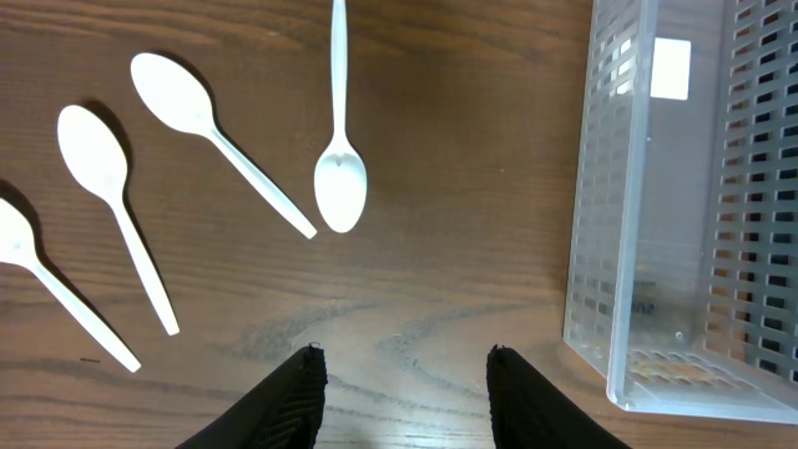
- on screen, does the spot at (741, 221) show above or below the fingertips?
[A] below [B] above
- [B]
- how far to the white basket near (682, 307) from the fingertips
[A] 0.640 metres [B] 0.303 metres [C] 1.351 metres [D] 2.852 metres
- [B]
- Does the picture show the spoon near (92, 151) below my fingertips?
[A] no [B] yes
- [A]
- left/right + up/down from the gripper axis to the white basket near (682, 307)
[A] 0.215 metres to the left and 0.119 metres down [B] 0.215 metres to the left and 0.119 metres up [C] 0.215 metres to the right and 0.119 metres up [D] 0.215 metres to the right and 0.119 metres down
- [D]
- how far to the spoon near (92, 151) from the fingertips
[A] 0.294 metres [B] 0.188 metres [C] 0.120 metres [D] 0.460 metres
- [A]
